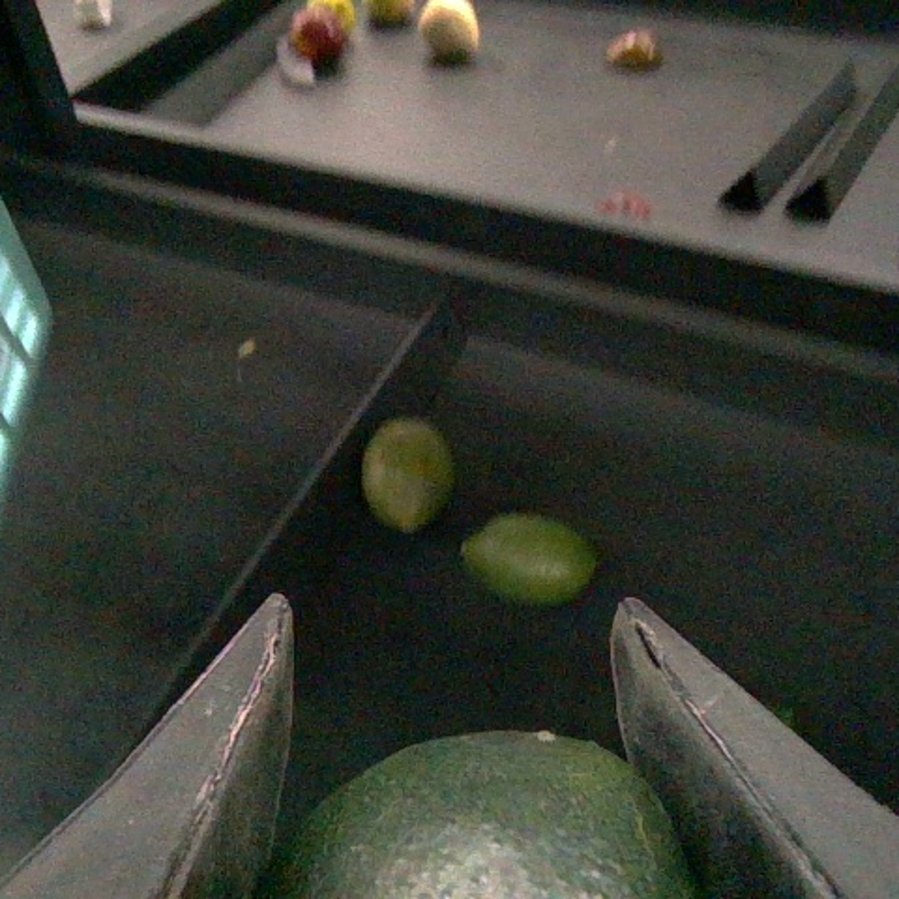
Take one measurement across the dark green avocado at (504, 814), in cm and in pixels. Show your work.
Real size ≈ 3.7 cm
Edges: (317, 814), (665, 814)
Size in the image = 665 - 317 = 348 px
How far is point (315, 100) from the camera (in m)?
1.03
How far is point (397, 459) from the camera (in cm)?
53.3
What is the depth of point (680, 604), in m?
0.50
